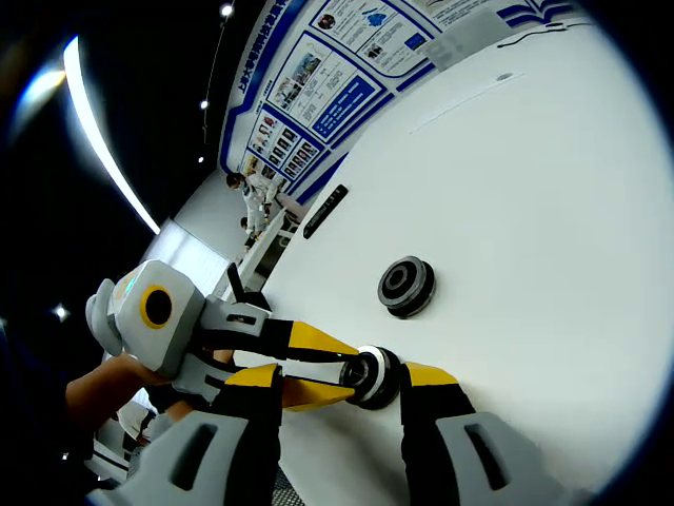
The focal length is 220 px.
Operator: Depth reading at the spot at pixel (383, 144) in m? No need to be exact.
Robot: 0.52
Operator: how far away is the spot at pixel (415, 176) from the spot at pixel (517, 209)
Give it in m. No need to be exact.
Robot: 0.18
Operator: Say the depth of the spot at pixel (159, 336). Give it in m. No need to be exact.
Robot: 0.10
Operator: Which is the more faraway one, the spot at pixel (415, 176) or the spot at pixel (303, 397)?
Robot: spot at pixel (415, 176)
